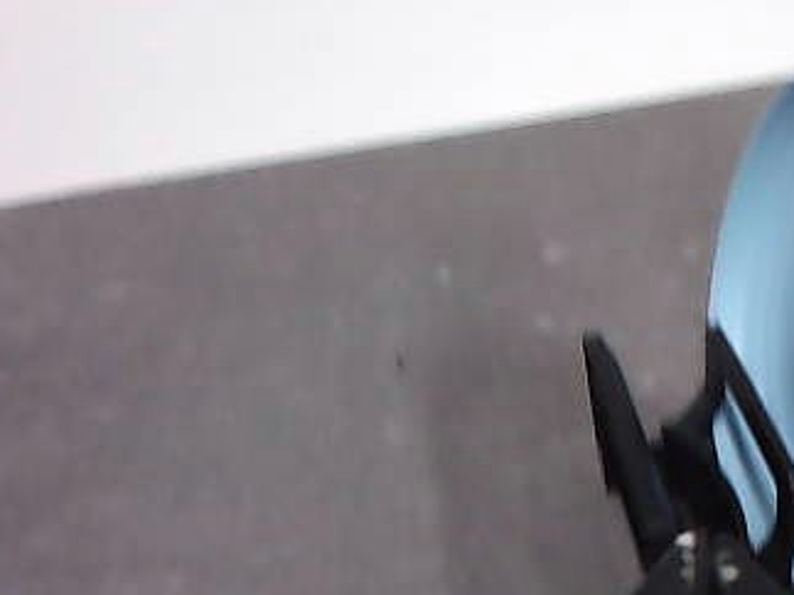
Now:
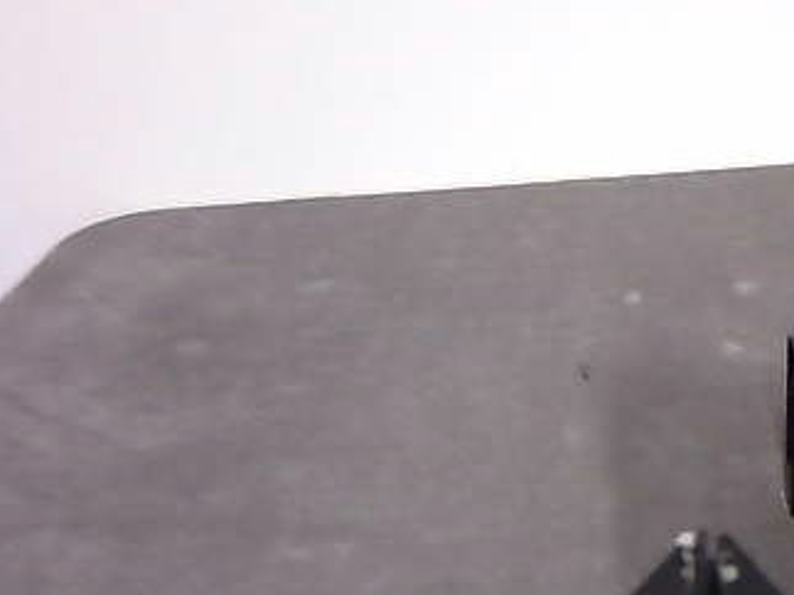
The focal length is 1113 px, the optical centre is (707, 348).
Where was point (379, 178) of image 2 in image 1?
[167, 159]
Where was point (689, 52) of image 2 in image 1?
[476, 6]
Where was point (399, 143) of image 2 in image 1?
[183, 122]
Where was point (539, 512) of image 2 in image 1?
[366, 519]
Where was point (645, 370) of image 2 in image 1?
[460, 354]
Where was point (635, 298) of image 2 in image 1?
[444, 276]
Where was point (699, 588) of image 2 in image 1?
on the gripper
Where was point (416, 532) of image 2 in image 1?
[246, 554]
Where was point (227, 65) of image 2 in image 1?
out of view
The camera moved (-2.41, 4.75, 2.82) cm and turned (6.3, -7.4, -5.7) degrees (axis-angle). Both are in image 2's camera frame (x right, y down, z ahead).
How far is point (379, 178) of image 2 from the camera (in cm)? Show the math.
In image 1: (167, 159)
Lens distortion: small
Without the rotation = (167, 159) rotated by (-6.3, 7.4, 5.7) degrees = (355, 247)
Parallax in y = 247 − 178 = 69 px
Pixels from centre = 247 − 348 = -101 px
Depth = (focal length × move down − pixels from centre × move ahead) / parallax = (1113 × 4.75 − (-101) × 2.82) / 69 = (5286.75 − (-284.82)) / 69 = 5571.57 / 69 = 80.7 cm
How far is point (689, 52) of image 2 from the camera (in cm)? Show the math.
In image 1: (476, 6)
Lens distortion: small
Without the rotation = (476, 6) rotated by (-6.3, 7.4, 5.7) degrees = (654, 127)
Parallax in y = 127 − 52 = 75 px
Pixels from centre = 127 − 348 = -221 px
Depth = (focal length × move down − pixels from centre × move ahead) / parallax = (1113 × 4.75 − (-221) × 2.82) / 75 = (5286.75 − (-623.22)) / 75 = 5909.97 / 75 = 78.8 cm
